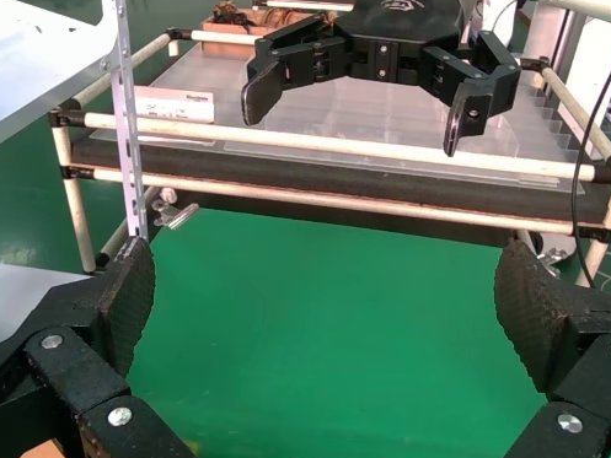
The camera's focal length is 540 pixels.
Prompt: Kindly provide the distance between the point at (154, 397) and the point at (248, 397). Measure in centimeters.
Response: 9.7

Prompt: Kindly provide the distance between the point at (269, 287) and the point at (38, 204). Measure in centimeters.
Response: 204.0

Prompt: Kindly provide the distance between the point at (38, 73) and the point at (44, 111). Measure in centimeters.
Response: 7.4

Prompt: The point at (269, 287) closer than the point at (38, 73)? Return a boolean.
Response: False

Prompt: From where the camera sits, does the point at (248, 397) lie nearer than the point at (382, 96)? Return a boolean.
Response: True

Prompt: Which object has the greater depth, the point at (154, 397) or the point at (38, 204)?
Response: point at (38, 204)

